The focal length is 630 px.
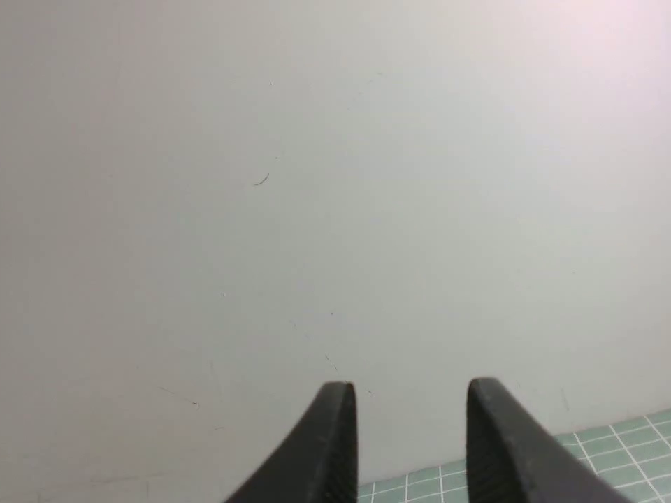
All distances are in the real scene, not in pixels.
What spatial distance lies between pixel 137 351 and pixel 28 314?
152mm

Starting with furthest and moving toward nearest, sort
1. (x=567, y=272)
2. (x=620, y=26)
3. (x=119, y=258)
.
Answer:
(x=119, y=258)
(x=567, y=272)
(x=620, y=26)

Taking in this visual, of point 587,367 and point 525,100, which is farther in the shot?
point 587,367

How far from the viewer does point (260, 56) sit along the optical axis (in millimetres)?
776

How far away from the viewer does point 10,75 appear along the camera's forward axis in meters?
0.817

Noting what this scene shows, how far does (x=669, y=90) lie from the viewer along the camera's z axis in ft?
2.406

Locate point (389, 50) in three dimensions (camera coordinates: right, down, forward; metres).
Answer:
(0.065, -0.239, 0.758)

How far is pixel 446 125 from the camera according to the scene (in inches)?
30.25

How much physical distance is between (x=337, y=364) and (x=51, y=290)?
39.1 centimetres

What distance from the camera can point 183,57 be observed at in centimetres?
78.7

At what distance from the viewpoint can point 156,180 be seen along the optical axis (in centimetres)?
82.3

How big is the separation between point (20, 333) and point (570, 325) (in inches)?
29.07

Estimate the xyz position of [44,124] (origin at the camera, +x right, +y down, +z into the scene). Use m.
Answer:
(-0.360, -0.158, 0.824)

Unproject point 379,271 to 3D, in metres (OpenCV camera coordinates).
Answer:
(0.058, 0.026, 0.819)

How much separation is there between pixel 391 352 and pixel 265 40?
1.398ft

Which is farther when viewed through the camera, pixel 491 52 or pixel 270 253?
pixel 270 253

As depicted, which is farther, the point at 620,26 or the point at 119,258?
the point at 119,258

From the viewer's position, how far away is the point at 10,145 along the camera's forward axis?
2.739ft

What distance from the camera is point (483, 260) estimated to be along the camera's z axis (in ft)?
2.629

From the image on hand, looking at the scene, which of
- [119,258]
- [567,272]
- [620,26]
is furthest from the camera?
[119,258]

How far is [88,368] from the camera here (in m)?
0.899

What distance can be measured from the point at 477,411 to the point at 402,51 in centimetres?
70.7

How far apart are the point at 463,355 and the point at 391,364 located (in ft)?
0.317
